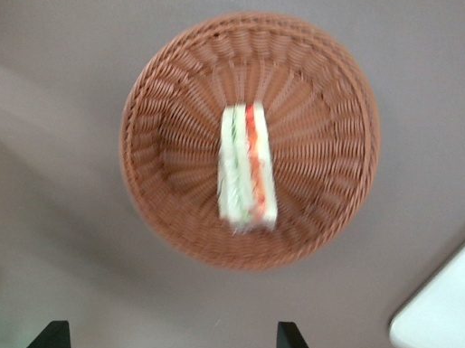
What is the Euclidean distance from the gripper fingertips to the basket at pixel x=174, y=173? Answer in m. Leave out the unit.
0.316

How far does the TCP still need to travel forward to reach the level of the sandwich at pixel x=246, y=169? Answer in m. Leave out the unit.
0.213

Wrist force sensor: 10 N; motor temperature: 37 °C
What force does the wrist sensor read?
10 N

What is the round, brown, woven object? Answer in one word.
Basket

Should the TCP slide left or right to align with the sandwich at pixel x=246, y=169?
right

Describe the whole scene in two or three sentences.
A round brown wicker basket sits on a plain grey surface, seen from above, with a wrapped sandwich-like item showing white, green and red layers inside it. Part of a white object with a rounded corner is visible at the lower right. Two dark gripper tips poke in at the bottom edge.

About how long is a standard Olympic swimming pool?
50 metres

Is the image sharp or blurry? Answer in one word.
Blurry

